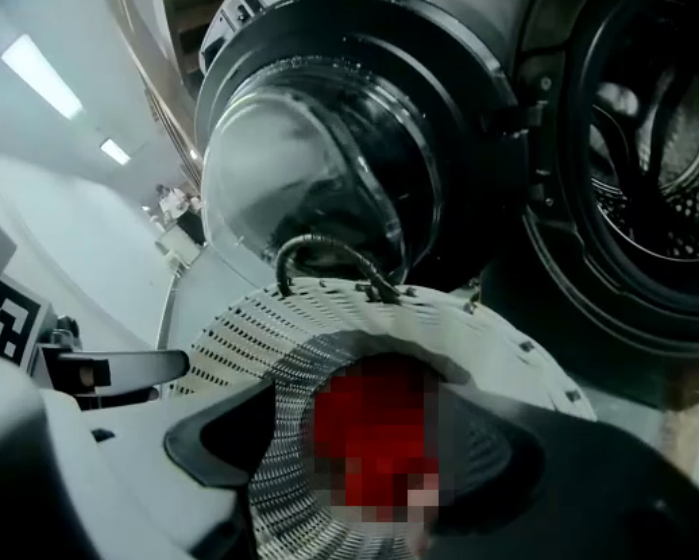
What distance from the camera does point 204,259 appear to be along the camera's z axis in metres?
2.866

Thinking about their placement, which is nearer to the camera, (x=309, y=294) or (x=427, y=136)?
(x=427, y=136)

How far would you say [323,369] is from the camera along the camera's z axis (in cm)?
40.7

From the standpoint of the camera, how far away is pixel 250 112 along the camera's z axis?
13.7 centimetres

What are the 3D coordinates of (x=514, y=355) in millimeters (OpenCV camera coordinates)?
(103, 46, 102)

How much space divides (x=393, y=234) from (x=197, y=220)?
447.5 centimetres

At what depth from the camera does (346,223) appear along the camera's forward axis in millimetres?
159

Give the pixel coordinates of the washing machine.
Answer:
(667, 147)

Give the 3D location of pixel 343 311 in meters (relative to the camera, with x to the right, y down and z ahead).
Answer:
(-0.007, 0.034, 0.223)

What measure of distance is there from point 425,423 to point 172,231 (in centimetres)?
433.0

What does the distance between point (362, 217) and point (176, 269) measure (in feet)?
13.522

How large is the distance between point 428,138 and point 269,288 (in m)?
0.219

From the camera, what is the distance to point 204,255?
3049 mm

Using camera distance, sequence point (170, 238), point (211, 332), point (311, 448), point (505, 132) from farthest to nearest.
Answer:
1. point (170, 238)
2. point (311, 448)
3. point (211, 332)
4. point (505, 132)

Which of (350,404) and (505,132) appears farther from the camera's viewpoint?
(350,404)

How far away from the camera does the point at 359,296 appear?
17.2 centimetres

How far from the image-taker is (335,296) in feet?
0.640

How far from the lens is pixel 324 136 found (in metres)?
0.115
